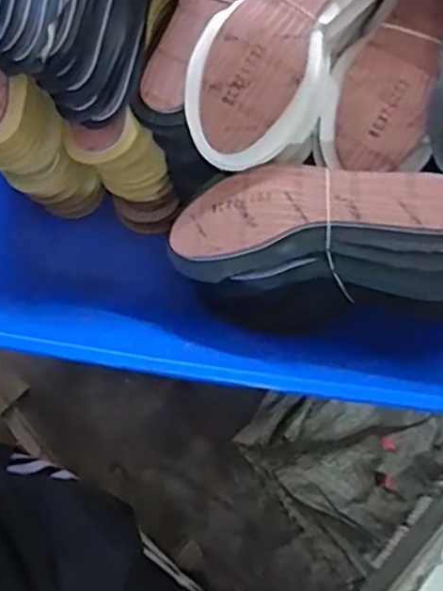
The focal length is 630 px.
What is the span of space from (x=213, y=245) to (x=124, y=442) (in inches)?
29.88

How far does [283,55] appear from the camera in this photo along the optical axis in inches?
20.16

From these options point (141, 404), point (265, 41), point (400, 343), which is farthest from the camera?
point (141, 404)

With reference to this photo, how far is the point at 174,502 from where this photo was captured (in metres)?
1.204

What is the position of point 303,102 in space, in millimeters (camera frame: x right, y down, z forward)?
(65, -161, 528)

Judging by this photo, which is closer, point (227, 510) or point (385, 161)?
point (385, 161)

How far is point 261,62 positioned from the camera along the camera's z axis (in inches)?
20.18

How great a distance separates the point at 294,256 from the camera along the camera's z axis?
1.772 feet

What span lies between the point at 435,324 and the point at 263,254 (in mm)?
203

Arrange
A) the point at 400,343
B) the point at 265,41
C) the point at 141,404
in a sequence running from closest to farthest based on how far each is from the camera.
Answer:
1. the point at 265,41
2. the point at 400,343
3. the point at 141,404

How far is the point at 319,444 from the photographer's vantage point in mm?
1238

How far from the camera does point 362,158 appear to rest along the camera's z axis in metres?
0.560

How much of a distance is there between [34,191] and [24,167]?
37 mm

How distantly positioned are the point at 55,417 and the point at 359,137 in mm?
780

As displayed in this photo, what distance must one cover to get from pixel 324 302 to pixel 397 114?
0.197 meters

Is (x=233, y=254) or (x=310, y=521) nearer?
(x=233, y=254)

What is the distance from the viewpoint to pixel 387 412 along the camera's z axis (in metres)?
1.259

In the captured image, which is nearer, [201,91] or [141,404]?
[201,91]

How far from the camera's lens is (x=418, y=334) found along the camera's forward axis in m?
0.636

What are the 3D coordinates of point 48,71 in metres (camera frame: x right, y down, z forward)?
(-0.146, -0.191, 0.504)

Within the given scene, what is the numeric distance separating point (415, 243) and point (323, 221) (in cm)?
7.0

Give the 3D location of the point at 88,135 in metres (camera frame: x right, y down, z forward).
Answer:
(-0.121, -0.147, 0.556)

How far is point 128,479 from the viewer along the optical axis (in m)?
1.201
